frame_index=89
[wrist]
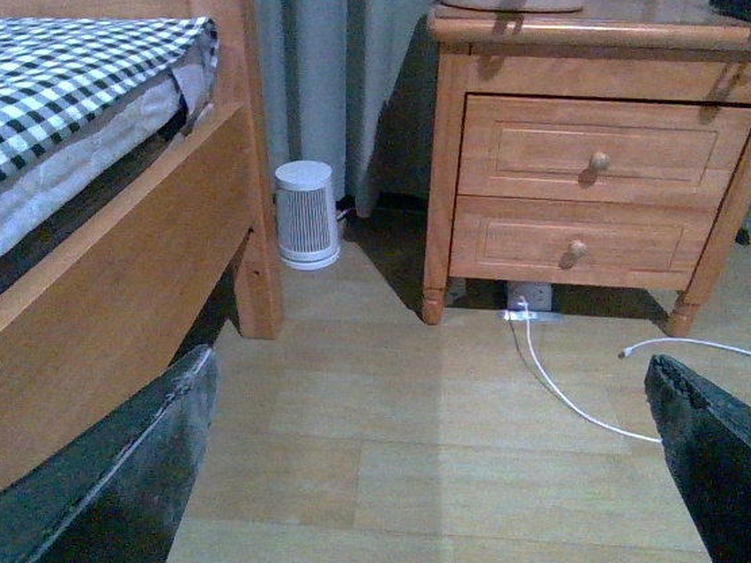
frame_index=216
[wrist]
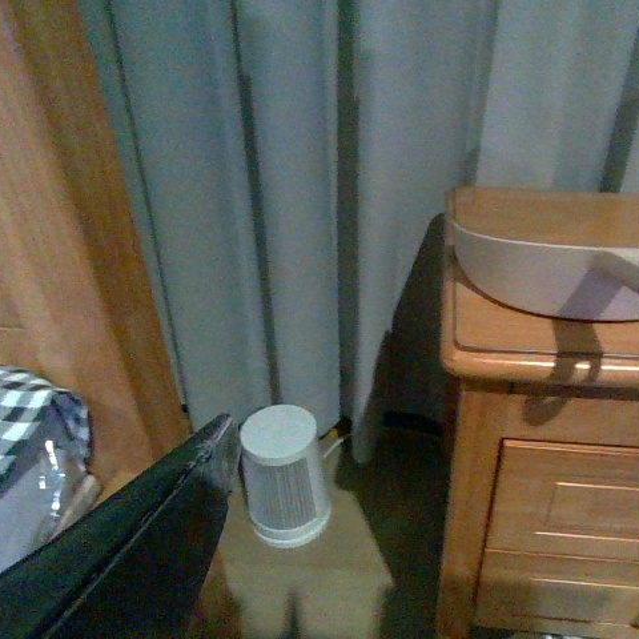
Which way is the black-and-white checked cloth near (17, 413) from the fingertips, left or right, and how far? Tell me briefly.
My estimate is 23.6cm left.

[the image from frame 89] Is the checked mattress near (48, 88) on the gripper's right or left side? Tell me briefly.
Left, that's it.

